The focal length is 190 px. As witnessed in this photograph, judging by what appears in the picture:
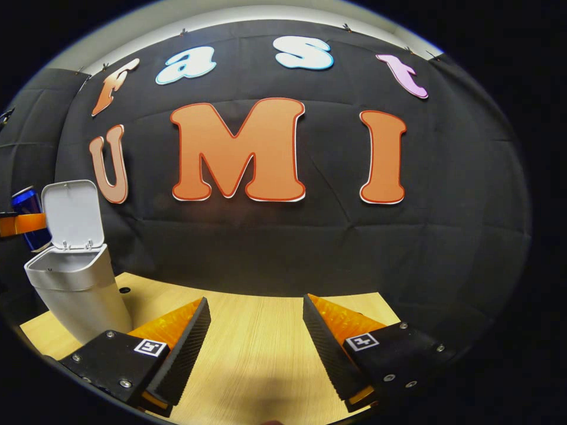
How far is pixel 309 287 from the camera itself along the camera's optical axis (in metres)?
0.56

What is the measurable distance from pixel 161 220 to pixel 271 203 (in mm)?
340

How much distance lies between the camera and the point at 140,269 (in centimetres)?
55.3

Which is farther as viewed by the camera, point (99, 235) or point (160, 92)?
point (160, 92)

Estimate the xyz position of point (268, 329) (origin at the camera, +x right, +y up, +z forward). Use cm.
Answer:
(-2.4, -35.5, 41.8)

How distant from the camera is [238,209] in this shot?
469 millimetres

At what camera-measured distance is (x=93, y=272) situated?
19.3cm

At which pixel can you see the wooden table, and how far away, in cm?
(254, 354), 31.9 cm

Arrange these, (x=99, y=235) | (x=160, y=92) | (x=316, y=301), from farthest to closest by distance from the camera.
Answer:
(x=160, y=92) > (x=99, y=235) > (x=316, y=301)

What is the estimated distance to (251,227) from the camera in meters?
0.48

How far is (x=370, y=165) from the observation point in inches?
17.29

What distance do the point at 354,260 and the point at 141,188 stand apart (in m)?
0.69

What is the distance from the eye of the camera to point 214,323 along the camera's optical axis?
1.359 feet

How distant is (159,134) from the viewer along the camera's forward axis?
410mm

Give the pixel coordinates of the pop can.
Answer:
[26,202]

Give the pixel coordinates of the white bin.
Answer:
[74, 289]

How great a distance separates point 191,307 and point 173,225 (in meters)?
0.46

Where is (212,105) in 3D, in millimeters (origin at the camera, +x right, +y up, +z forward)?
(-168, 321, 396)

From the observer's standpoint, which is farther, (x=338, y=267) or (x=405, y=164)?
(x=338, y=267)

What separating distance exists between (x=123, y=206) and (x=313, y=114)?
26.34 inches
